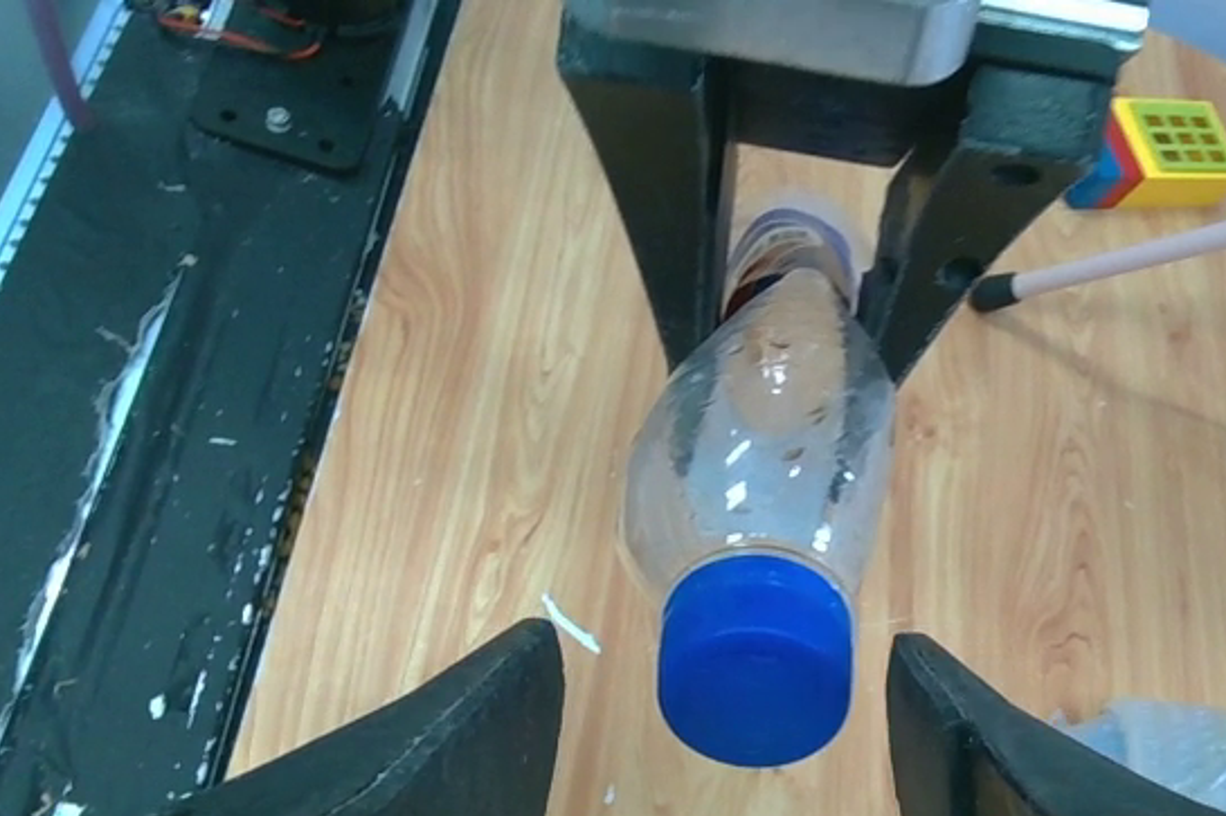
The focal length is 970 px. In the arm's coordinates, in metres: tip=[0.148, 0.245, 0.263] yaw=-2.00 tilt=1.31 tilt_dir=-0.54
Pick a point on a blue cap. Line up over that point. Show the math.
Blue cap: at (759, 650)
Where the gripper would land: (721, 650)
Error right in the image ~ 0.000 m
Error up in the image ~ -0.003 m
Image right, in the arm's axes = (cos(yaw), sin(yaw)) = (cos(-2.00), sin(-2.00)) = (-0.416, -0.909)
Image up, in the arm's axes = (-sin(yaw), cos(yaw)) = (0.909, -0.416)
Move = error right * image right + error up * image up = 0.000 * (-0.416, -0.909) + (-0.003) * (0.909, -0.416) = (-0.003, 0.001) m
Target = tip + move = (0.148, 0.245) + (-0.003, 0.001) = (0.145, 0.246) m
Length of the move = sqrt((-0.003)**2 + 0.001**2) = 0.003 m
Lined up to begin with (within 0.02 m)? 0.003 < 0.02, so yes
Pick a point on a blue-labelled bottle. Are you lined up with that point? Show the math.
Blue-labelled bottle: at (759, 455)
Where the gripper would land: (721, 650)
Error right in the image ~ 0.005 m
Error up in the image ~ 0.033 m
Image right, in the arm's axes = (cos(yaw), sin(yaw)) = (cos(-2.00), sin(-2.00)) = (-0.416, -0.909)
Image up, in the arm's axes = (-sin(yaw), cos(yaw)) = (0.909, -0.416)
Move = error right * image right + error up * image up = 0.005 * (-0.416, -0.909) + 0.033 * (0.909, -0.416) = (0.028, -0.018) m
Target = tip + move = (0.148, 0.245) + (0.028, -0.018) = (0.176, 0.227) m
Length of the move = sqrt(0.028**2 + (-0.018)**2) = 0.033 m
Lined up (within 0.02 m)? 0.033 >= 0.02, so no
